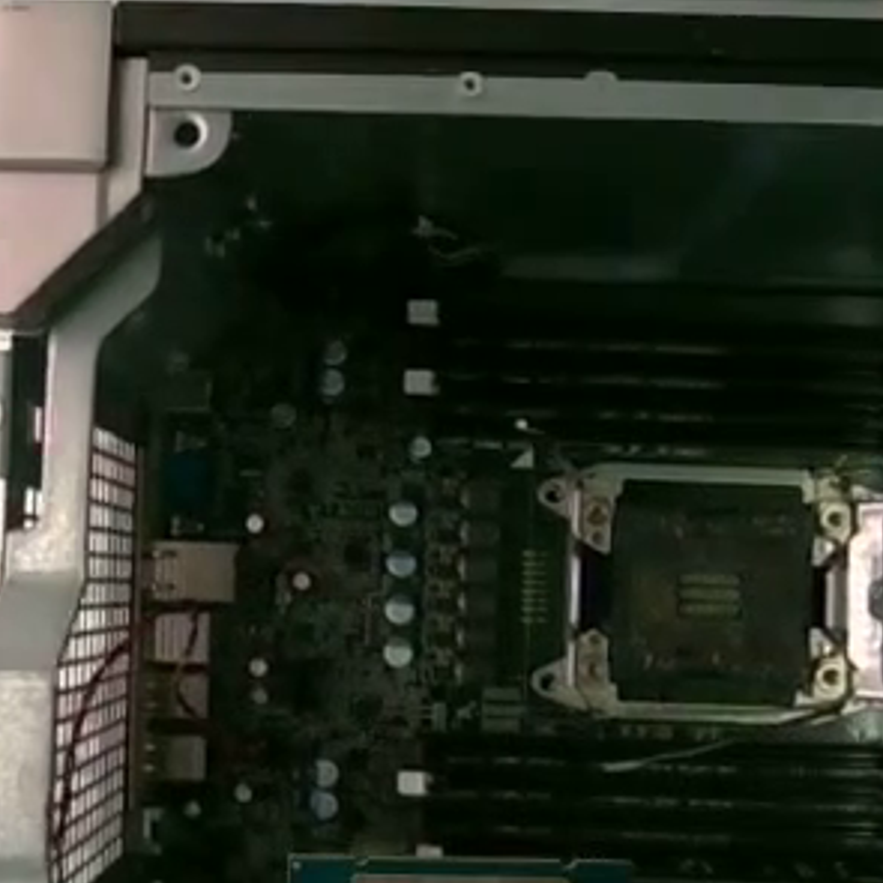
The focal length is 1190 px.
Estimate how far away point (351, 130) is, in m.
0.226
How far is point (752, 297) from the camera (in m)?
0.355
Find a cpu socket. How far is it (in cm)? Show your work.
Position in the image: (713, 609)
Edges: (566, 590), (877, 598)
Span in pixels = √((877 − 566)² + (598 − 590)²) = 311 px
Real span ≈ 9.0 cm
Depth = focal length × real span / span in pixels = 1190 × 9.0 / 311 = 34.4 cm
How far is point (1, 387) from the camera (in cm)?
22.5
